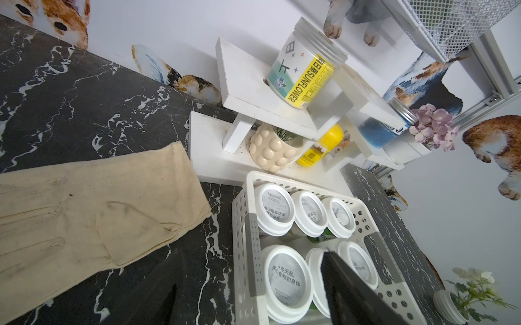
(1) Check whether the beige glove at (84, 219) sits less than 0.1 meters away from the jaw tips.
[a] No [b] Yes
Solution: a
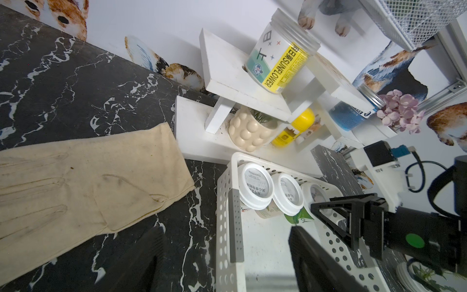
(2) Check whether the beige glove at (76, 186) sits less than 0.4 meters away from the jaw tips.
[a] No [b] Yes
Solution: b
